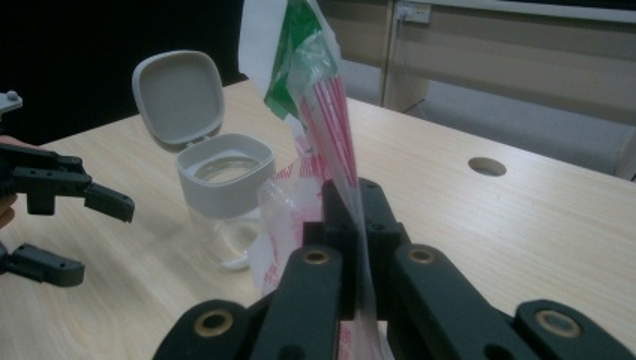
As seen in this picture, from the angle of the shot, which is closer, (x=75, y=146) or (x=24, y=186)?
(x=24, y=186)

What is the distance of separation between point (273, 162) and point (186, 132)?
8.9 centimetres

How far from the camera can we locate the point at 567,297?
0.282 meters

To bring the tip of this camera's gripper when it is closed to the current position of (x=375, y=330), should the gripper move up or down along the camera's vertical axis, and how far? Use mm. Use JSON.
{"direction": "down", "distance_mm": 28}

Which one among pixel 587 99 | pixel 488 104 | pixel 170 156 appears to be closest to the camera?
pixel 170 156

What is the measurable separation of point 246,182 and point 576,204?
1.278 ft

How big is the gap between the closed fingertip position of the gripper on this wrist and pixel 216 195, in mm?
164

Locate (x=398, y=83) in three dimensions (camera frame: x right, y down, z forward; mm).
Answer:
(510, -613, 2057)

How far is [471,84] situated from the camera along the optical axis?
171.2 cm

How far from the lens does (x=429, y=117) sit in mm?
2226

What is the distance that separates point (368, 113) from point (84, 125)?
64.1 centimetres

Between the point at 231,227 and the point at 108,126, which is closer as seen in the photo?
the point at 231,227

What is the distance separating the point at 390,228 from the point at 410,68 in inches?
78.06

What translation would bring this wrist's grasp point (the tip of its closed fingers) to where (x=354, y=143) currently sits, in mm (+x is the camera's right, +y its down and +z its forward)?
(50, -65, 401)

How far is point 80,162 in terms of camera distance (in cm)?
27.3

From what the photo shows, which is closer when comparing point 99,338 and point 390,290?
point 390,290

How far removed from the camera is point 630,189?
0.411 metres

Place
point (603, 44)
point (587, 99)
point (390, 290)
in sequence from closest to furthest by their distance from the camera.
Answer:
point (390, 290) → point (603, 44) → point (587, 99)

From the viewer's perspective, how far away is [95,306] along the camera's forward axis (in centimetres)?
27.6

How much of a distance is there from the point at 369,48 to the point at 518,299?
1.904 meters

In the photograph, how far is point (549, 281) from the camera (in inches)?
11.65

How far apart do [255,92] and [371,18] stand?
1.436 metres

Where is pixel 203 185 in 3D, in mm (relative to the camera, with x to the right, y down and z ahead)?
(-87, 4, 248)

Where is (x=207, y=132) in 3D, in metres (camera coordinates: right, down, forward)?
(-0.102, -0.044, 0.304)

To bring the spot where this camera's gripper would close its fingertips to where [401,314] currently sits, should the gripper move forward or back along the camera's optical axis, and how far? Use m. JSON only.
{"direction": "back", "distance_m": 0.043}

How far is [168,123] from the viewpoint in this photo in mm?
279

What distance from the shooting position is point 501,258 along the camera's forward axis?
1.044 ft
